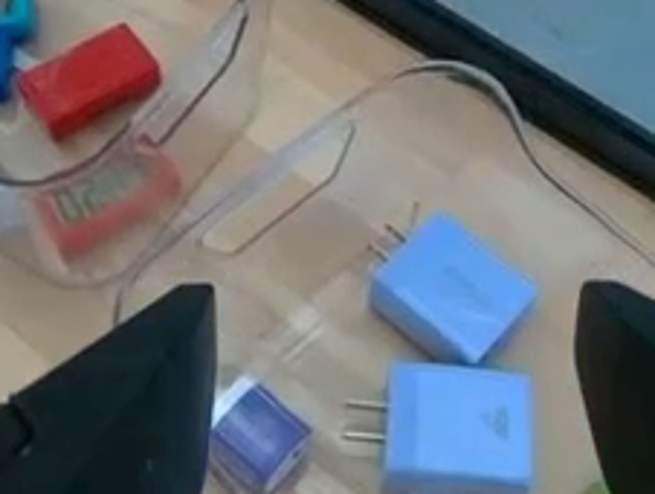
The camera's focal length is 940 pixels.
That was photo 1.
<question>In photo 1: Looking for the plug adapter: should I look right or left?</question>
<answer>right</answer>
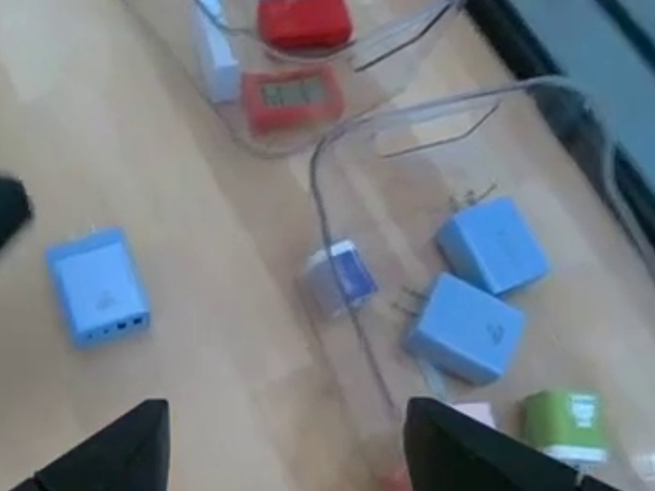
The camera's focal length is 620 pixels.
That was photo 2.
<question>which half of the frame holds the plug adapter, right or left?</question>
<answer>left</answer>
